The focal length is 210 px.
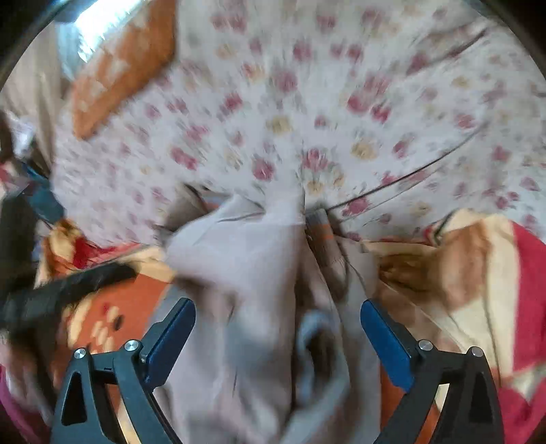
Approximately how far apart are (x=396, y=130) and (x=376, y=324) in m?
0.204

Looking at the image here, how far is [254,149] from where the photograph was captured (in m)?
0.242

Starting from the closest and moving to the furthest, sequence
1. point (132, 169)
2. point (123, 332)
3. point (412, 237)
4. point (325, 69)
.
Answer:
1. point (325, 69)
2. point (412, 237)
3. point (123, 332)
4. point (132, 169)

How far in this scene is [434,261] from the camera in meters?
0.179

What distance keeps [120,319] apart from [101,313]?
9.0 centimetres

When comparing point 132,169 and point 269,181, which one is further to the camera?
point 132,169

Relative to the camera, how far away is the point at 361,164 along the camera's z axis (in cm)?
20.7

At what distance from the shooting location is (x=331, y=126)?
0.677ft

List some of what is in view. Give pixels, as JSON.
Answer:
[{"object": "grey ribbed cuff", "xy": [317, 345]}, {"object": "orange checked pillow", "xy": [119, 68]}]

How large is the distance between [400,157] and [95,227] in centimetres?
71.7

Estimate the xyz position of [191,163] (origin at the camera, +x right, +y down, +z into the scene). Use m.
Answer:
(-0.120, -0.112, 0.275)

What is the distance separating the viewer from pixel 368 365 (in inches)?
5.50

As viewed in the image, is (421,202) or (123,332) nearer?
(421,202)

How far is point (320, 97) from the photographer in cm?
20.1

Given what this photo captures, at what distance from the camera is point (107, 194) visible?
37.9 centimetres

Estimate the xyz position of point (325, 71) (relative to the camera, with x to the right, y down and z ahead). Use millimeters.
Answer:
(61, -204, 188)

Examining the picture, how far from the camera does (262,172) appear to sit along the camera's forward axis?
0.810 feet

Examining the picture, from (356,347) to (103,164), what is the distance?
588 millimetres
